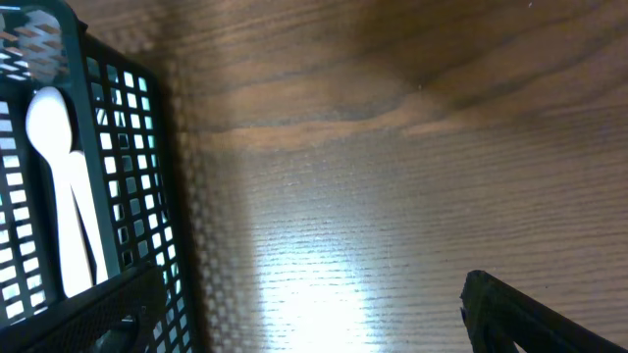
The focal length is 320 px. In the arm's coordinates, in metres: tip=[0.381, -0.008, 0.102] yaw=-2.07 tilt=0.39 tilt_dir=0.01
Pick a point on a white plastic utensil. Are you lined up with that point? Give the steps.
White plastic utensil: at (59, 196)
Going straight down, the gripper lands at: (347, 213)
Offset right in the image ≈ -0.211 m
Offset up in the image ≈ 0.007 m
Image right, in the arm's axes = (cos(yaw), sin(yaw)) = (cos(-2.07), sin(-2.07)) = (-0.479, -0.878)
Image up, in the arm's axes = (-sin(yaw), cos(yaw)) = (0.878, -0.479)
Move = offset right * image right + offset up * image up = -0.211 * (-0.479, -0.878) + 0.007 * (0.878, -0.479) = (0.107, 0.182) m
Target = tip + move = (0.381, -0.008) + (0.107, 0.182) = (0.488, 0.174) m
Distance to move = sqrt(0.107^2 + 0.182^2) = 0.211 m
Lined up (within 0.02 m)? 0.211 >= 0.02, so no
